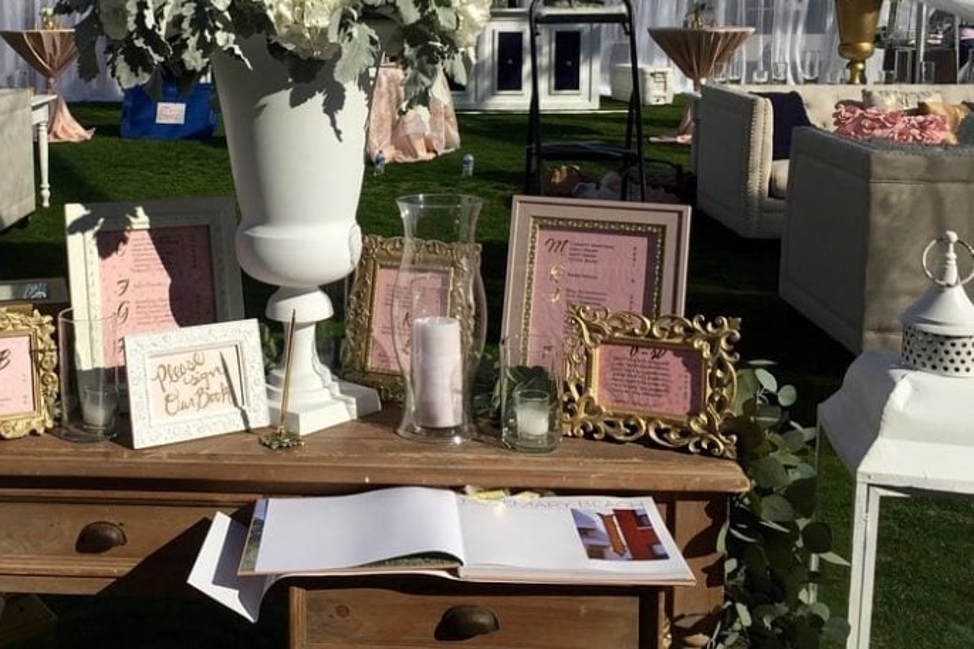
Measured along its longest side, the open guest book is about fifty-five centimetres.
Measured along its longest side, the glass hurricane vase at x=439, y=315 is about thirty-four centimetres.
Measured along its longest side, the tall white urn vase at x=298, y=215 is about fifty-six centimetres.
From the lens, the tall white urn vase at x=298, y=215 is about two hundred thirty-six centimetres away.
The actual distance between the glass hurricane vase at x=439, y=315 and the tall white urn vase at x=298, y=215 is close to twenty-four centimetres.
The estimated width of the glass hurricane vase at x=439, y=315 is thirteen centimetres.
The camera sees the open guest book at a depth of two hundred seventeen centimetres.
